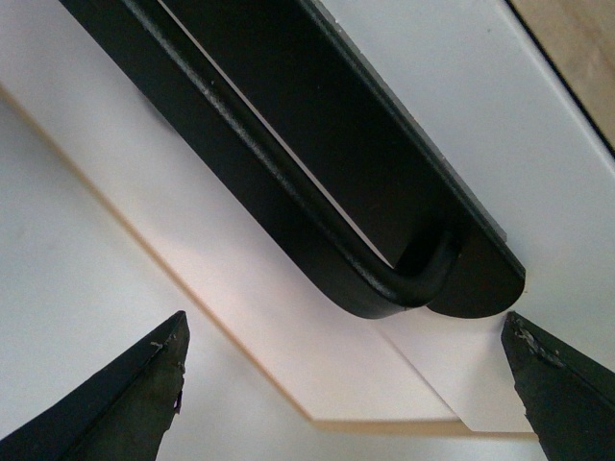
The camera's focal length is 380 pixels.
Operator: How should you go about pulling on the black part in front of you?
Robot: Grip the bar firmly between the fingers and pull smoothly, without scraping the white surface.
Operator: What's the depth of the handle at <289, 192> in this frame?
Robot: 6.9 centimeters.
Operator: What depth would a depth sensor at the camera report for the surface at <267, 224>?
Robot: 7.7 centimeters.
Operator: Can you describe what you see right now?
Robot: I see a close-up of a long black handle on a white panel with light wood-coloured edges, with two dark textured gripper fingers at the bottom corners of the view.
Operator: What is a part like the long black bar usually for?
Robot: It is normally gripped to pull something like a drawer or door open or push it closed.
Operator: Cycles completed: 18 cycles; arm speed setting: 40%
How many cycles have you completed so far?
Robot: I have completed 18 cycles.
